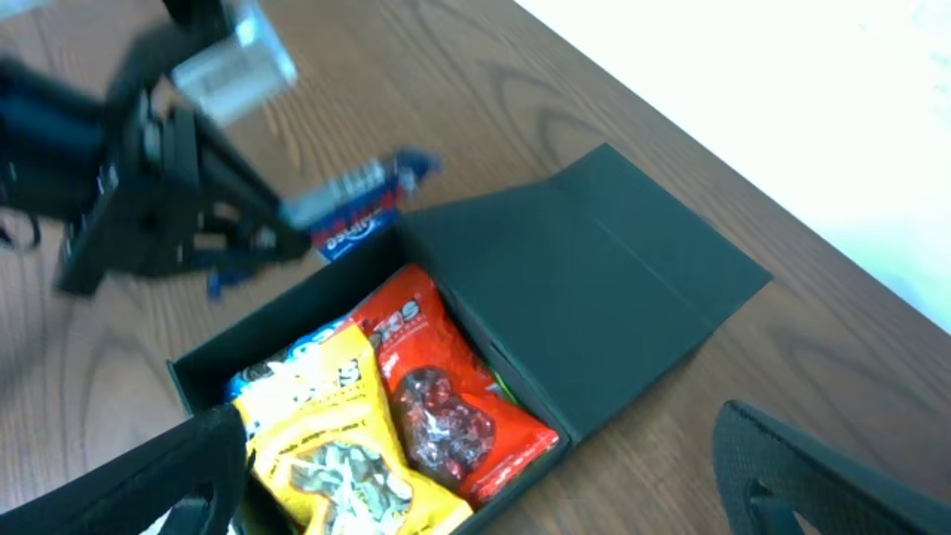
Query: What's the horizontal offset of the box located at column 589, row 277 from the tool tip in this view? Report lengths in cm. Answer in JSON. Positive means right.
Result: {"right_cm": 9.3}
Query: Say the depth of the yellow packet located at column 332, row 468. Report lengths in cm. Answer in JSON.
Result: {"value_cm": 29.4}
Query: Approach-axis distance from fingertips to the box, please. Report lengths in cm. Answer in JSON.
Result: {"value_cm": 27.8}
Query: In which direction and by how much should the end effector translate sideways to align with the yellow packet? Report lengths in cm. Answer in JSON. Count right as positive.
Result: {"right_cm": -8.6}
